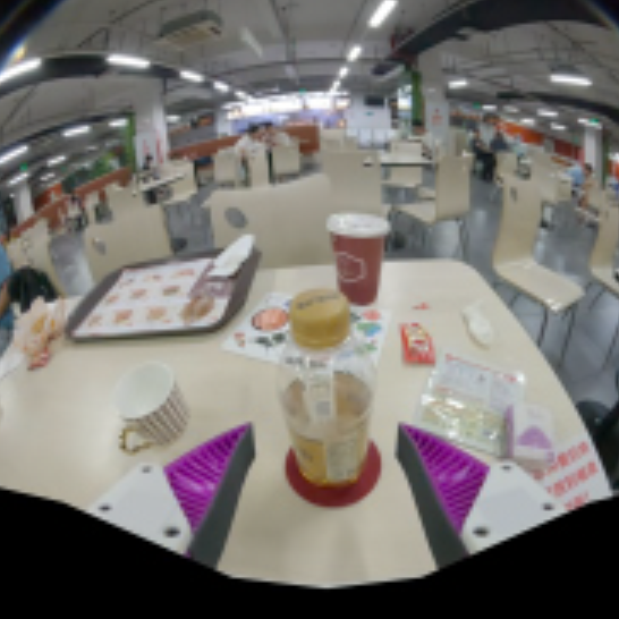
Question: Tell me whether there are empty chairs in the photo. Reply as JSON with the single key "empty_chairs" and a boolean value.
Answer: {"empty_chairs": true}

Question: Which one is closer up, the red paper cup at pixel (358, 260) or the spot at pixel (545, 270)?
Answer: the red paper cup at pixel (358, 260)

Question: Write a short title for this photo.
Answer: Gripper at a food court table

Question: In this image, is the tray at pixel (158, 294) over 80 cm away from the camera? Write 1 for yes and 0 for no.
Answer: 0

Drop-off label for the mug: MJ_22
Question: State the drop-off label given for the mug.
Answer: The drop-off label for the mug is MJ_22.

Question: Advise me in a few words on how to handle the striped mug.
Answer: Grip gently and keep it upright

